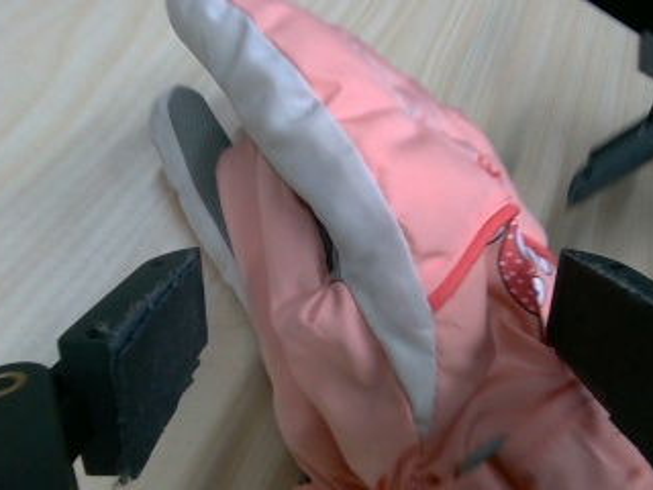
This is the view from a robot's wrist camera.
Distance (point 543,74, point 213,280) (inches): 9.5
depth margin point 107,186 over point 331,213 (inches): 3.1
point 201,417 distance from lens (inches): 5.9
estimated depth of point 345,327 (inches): 3.7
